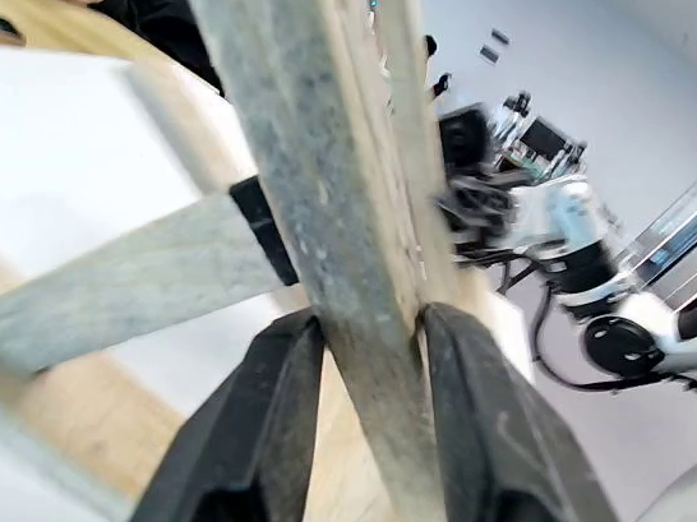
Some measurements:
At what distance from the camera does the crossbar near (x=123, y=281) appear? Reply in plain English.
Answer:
Approximately 116 millimeters.
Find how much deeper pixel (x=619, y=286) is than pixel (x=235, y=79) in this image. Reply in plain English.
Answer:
269 millimeters behind.
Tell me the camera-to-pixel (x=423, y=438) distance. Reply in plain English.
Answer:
It's about 99 millimeters away.
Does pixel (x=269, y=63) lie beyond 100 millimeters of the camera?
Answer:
No.
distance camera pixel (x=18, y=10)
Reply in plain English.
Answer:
About 517 millimeters from the camera.
